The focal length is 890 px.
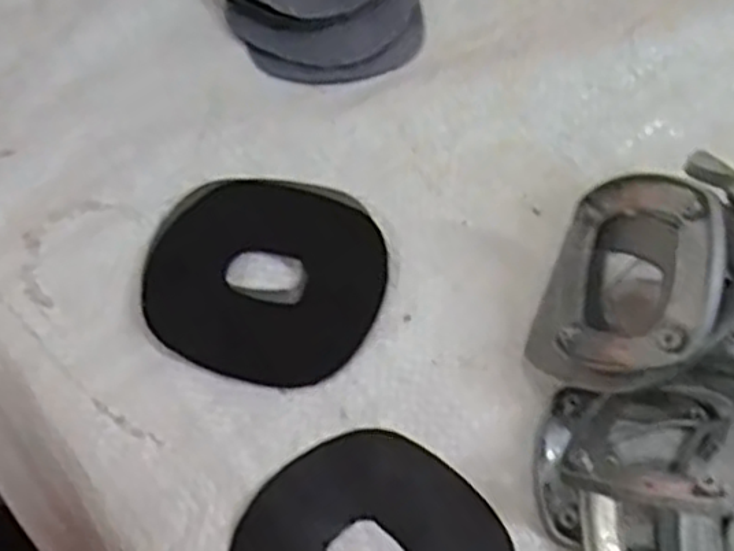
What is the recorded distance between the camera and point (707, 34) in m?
0.371

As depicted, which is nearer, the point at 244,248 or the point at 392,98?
the point at 244,248

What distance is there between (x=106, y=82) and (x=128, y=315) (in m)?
0.114

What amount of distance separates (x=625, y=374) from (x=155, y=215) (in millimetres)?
180

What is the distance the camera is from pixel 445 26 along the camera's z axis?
1.255 ft

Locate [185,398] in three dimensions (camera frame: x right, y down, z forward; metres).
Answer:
(-0.060, 0.041, 0.297)

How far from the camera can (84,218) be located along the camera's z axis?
13.21 inches

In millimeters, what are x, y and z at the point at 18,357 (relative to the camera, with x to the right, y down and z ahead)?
(-120, 28, 312)

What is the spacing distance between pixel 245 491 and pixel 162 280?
0.270 feet

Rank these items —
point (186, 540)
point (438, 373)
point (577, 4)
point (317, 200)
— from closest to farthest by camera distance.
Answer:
point (186, 540) < point (438, 373) < point (317, 200) < point (577, 4)

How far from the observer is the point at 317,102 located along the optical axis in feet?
1.193

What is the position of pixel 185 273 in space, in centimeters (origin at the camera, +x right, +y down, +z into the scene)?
(-6.4, -0.1, 32.0)

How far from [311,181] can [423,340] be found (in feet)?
0.257

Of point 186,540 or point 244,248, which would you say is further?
point 244,248

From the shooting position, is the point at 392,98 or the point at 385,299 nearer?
the point at 385,299

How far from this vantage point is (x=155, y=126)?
359 mm

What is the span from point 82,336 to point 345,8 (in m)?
0.178

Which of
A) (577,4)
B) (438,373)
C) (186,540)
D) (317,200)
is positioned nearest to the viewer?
(186,540)

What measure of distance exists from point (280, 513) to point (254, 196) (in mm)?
121

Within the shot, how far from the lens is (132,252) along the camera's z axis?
328 millimetres

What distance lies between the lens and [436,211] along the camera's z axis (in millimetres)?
338

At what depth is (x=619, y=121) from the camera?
1.169ft

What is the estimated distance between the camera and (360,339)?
0.309 meters
